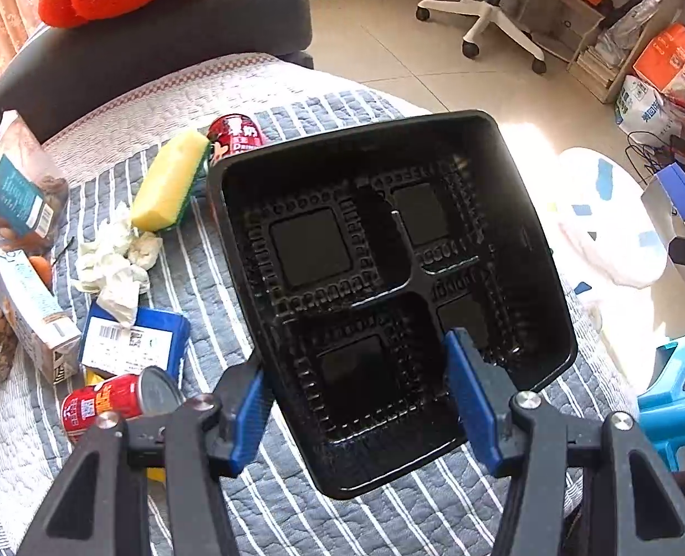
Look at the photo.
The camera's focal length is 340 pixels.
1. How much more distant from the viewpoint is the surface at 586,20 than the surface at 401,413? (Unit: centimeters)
73.6
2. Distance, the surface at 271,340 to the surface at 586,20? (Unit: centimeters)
171.2
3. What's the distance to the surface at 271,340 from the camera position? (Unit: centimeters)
9.9
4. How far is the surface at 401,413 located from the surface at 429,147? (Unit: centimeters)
9.8
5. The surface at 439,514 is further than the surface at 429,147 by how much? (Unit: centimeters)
8.1
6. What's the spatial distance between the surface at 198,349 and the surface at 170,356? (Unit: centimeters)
2.7
